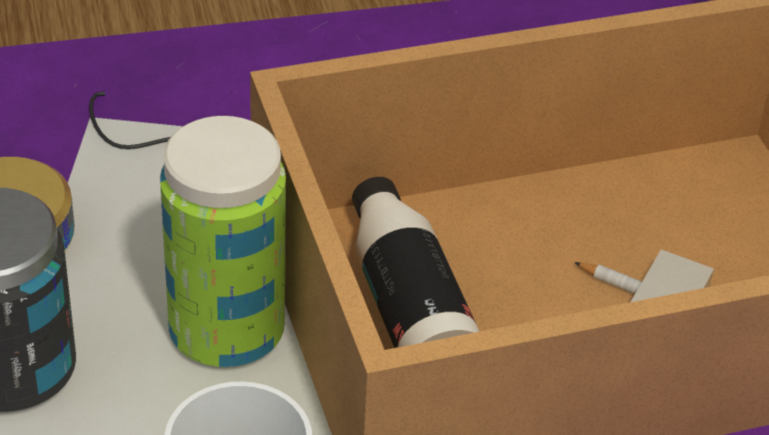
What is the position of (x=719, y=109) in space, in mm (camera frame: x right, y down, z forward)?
(233, -75, 1267)

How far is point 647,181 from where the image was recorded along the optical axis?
4.119 feet

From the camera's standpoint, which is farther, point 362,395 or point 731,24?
point 731,24

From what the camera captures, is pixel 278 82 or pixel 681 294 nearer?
pixel 681 294

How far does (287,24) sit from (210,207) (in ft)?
1.228

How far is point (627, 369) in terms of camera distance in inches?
40.32

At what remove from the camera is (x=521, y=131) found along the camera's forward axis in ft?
4.021

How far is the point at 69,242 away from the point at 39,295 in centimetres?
15.8

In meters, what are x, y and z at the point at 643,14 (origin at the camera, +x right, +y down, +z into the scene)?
(0.170, -0.133, 1.199)

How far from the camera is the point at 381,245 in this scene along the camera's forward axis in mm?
1133

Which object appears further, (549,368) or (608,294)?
(608,294)

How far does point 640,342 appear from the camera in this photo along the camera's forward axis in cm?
101.1

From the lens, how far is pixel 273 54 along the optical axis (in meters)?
1.345

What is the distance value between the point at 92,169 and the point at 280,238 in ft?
0.747

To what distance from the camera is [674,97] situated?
4.088ft

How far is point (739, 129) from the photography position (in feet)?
4.223

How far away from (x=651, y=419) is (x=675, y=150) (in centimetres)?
27.6
